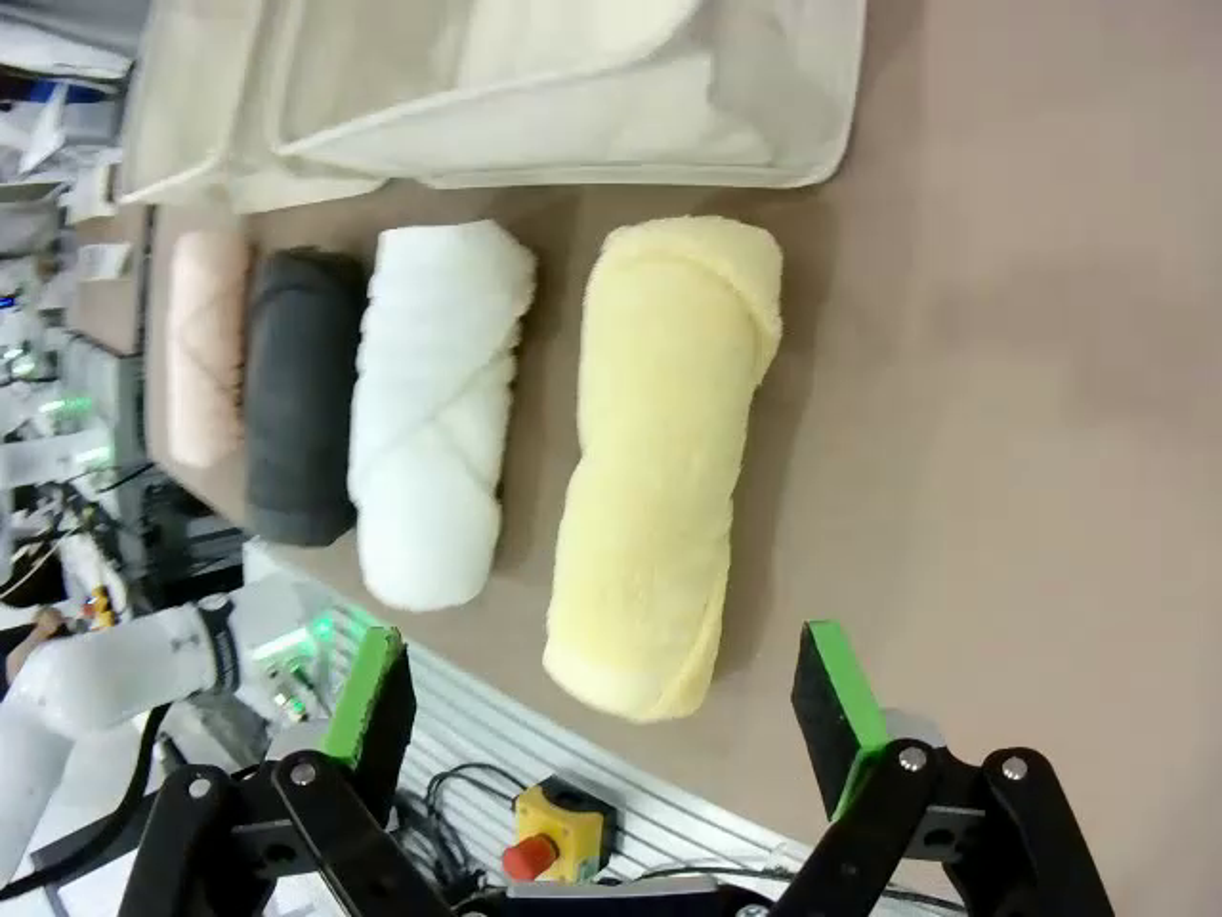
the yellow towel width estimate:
7 cm
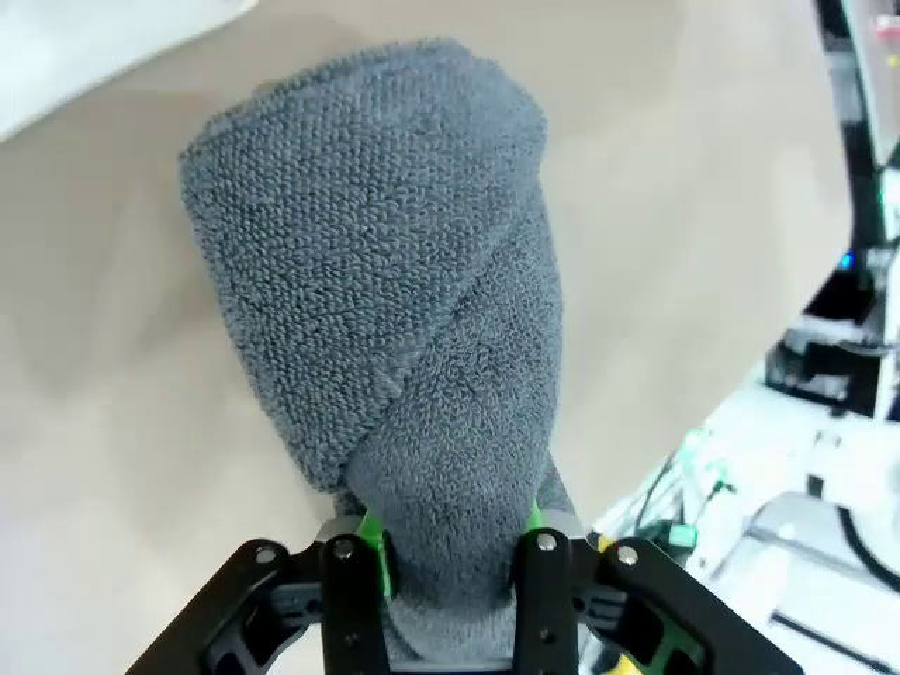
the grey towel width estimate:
7 cm
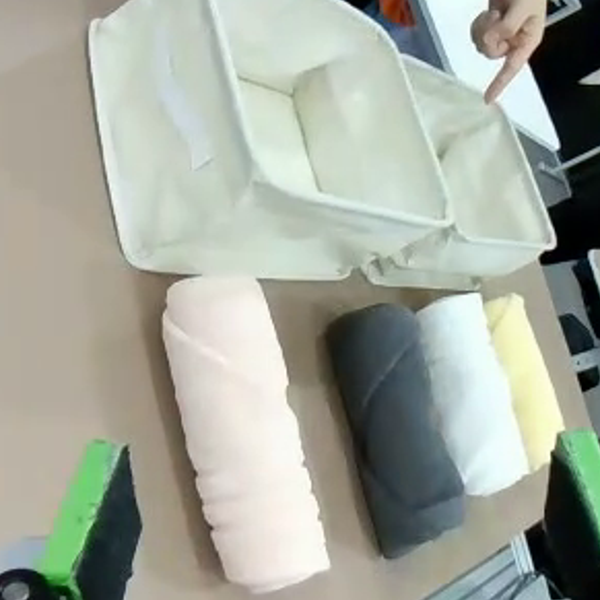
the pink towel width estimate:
8 cm
